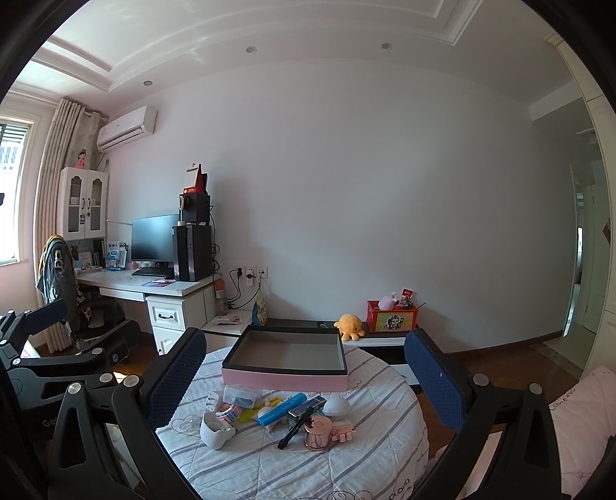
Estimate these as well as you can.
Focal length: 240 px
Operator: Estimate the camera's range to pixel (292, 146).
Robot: Looking through the camera, pixel (292, 146) is about 1.60 meters away.
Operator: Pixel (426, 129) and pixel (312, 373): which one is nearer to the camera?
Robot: Between pixel (426, 129) and pixel (312, 373), the one more in the foreground is pixel (312, 373).
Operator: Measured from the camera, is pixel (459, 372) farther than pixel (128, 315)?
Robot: No
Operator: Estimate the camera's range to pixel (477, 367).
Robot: The distance from the camera to pixel (477, 367) is 1.45 meters.
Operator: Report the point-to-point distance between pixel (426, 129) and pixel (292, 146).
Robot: The Euclidean distance from pixel (426, 129) to pixel (292, 146) measures 1.09 meters.
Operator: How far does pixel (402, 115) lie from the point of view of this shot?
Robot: In this image, the depth of pixel (402, 115) is roughly 1.49 meters.
